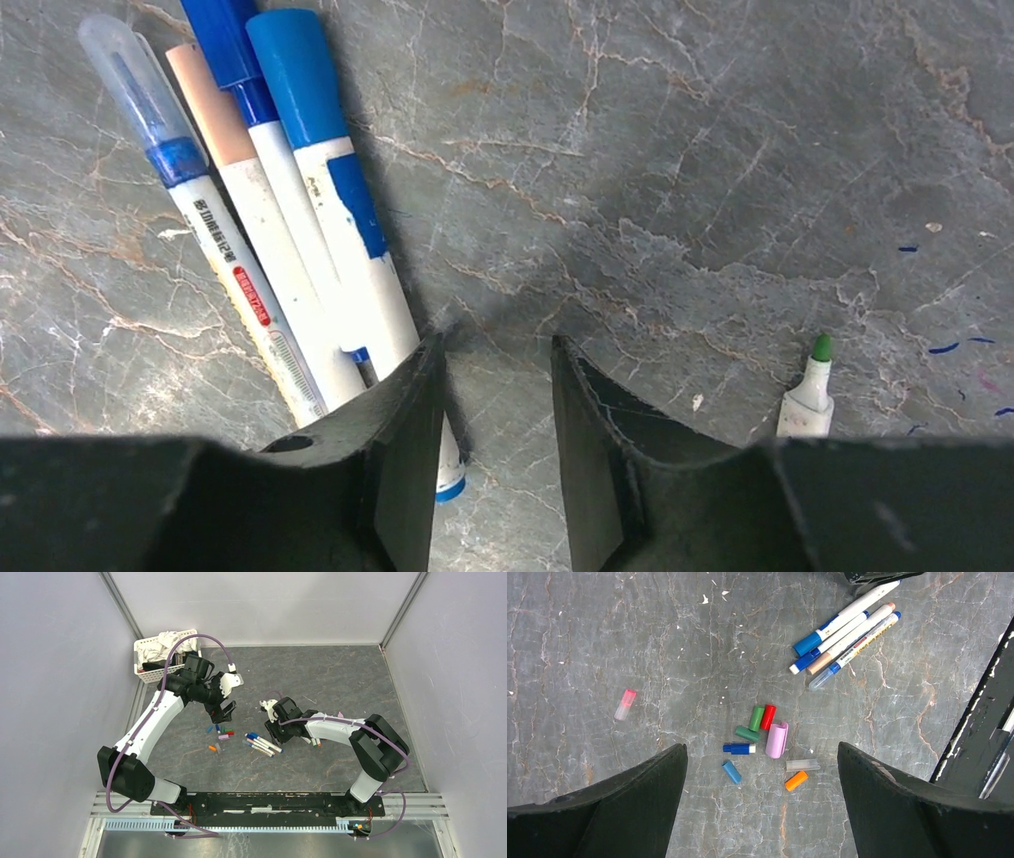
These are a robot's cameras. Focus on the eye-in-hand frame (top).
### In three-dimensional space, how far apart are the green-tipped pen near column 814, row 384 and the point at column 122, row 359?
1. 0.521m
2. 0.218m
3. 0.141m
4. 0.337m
2.

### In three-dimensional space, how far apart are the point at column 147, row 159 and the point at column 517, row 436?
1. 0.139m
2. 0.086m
1.

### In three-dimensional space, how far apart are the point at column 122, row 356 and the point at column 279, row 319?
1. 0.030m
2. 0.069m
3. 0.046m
2.

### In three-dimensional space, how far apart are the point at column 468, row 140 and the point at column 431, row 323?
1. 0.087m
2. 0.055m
2.

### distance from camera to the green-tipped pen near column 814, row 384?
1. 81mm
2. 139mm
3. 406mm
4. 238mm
2.

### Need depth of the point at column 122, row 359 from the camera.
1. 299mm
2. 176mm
2.

